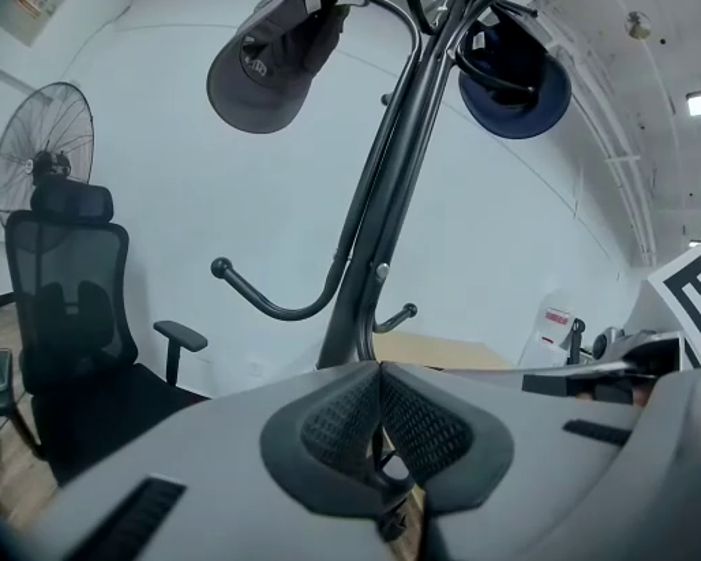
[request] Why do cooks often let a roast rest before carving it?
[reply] Resting lets the meat hold on to more of its juices when it is cut.
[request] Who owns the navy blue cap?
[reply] The photo can't tell me that.
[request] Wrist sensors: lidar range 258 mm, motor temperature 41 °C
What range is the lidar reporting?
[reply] The lidar is reporting a range of 258 mm.
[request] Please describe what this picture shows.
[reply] A wide-angle view from a robot's gripper shows a dark coat rack with two caps hanging on it in front of a white wall, with a black office chair and a large fan on the left.
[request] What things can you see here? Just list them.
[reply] Coat rack, two caps, office chair, fan, gripper, white wall
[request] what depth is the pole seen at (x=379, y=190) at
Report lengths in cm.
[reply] 16.5
